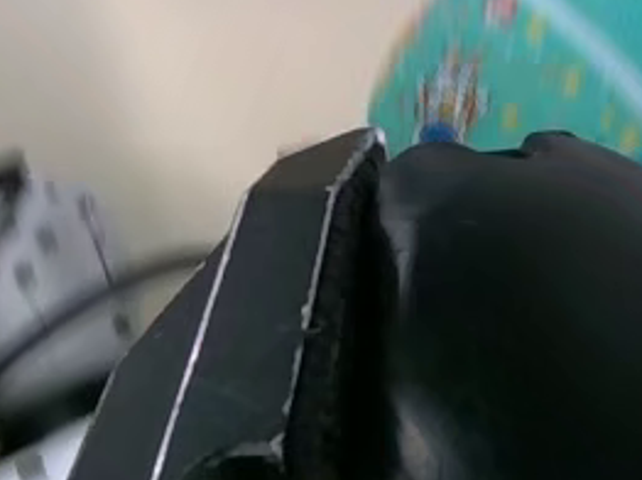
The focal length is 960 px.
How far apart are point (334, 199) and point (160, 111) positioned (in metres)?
0.399

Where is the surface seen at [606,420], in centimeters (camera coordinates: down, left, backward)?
(1.3, -2.0, -6.8)

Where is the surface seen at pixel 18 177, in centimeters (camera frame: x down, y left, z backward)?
(-2.0, 9.2, -30.8)

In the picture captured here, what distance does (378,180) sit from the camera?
0.087 meters

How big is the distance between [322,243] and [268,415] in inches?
0.59

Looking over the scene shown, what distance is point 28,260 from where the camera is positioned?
291 millimetres

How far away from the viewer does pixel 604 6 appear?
24.6 centimetres

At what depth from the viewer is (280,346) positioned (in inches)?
2.53

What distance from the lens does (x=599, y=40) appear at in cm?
24.2

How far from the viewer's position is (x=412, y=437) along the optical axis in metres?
0.070

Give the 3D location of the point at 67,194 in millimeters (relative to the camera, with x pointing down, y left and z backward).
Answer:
(-15, 76, -304)

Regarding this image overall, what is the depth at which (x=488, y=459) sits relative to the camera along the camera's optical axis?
0.068 meters

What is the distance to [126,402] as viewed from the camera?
0.214 feet

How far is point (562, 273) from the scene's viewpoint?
74mm
